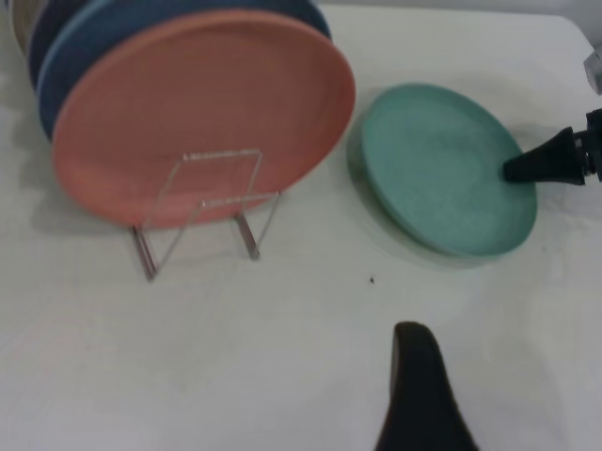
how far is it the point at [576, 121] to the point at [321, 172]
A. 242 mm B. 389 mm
B. 389 mm

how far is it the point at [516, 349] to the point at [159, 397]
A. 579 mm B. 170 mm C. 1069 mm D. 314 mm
D. 314 mm

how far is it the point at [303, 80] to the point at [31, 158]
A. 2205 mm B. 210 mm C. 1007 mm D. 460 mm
B. 210 mm

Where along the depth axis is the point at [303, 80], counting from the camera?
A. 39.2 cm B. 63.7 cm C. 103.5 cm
A. 39.2 cm

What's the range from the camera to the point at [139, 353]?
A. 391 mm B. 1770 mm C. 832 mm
A. 391 mm

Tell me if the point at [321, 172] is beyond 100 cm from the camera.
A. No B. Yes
A. No

